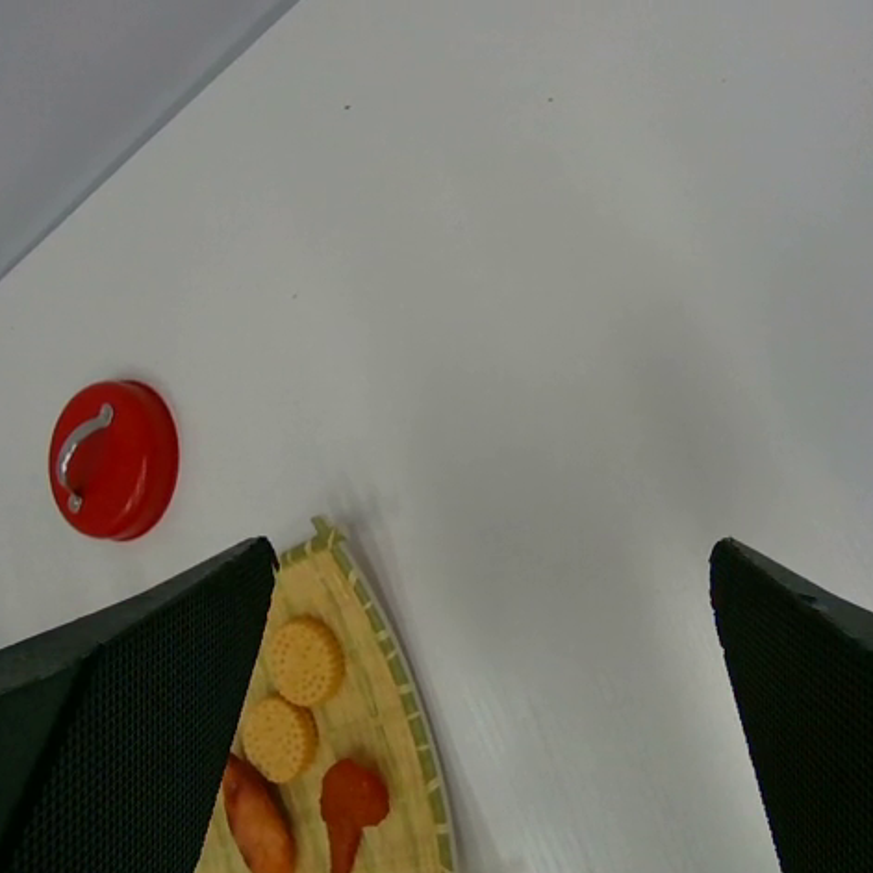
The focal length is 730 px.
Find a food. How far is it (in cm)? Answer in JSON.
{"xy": [258, 825], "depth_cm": 39.5}
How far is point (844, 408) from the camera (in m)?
0.300
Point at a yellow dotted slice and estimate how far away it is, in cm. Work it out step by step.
Location: (304, 653)
Endpoints: (295, 619), (316, 704)
Size in pixels = √((316 − 295)² + (704 − 619)²) = 88 px
Physical size ≈ 4.7 cm
Depth = focal length × physical size ÷ size in pixels = 730 × 4.7 ÷ 88 = 39.0 cm
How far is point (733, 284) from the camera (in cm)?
32.2
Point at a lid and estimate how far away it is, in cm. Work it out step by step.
Location: (115, 440)
Endpoints: (113, 382), (113, 538)
Size in pixels = 538 − 382 = 156 px
Physical size ≈ 10.2 cm
Depth = focal length × physical size ÷ size in pixels = 730 × 10.2 ÷ 156 = 47.7 cm
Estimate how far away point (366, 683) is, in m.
0.389
